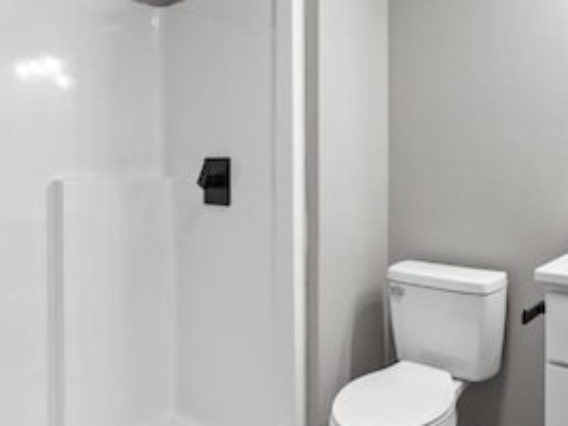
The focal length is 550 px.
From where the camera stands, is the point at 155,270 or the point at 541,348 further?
the point at 155,270

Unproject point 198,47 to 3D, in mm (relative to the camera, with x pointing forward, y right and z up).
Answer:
(2273, -339, 690)

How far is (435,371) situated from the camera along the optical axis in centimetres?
188

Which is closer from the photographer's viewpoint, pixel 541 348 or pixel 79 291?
pixel 541 348

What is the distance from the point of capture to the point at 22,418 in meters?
2.16

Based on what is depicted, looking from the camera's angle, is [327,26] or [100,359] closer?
[327,26]

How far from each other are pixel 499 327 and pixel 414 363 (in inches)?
12.8

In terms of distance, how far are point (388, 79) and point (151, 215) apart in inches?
45.3

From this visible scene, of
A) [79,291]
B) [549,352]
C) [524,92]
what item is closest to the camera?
[549,352]

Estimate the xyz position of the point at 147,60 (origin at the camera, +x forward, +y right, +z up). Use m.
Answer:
(2.40, -0.57, 0.67)

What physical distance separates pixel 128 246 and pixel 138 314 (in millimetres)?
288

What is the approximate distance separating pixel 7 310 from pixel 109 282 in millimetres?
352

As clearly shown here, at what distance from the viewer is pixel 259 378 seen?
2.15 meters

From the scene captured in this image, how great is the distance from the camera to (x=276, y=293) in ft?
6.71

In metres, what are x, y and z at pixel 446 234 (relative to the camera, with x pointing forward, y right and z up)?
(2.08, 0.64, -0.08)

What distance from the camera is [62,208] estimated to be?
7.09 ft

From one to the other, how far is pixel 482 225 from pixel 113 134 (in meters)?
1.51

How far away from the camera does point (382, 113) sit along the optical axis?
2.19 meters

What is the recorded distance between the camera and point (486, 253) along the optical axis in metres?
1.98

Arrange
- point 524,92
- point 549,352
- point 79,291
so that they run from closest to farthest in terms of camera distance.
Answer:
point 549,352 → point 524,92 → point 79,291

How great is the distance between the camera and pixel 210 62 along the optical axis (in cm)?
222

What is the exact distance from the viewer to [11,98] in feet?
6.71

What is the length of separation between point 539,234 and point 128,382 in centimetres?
172
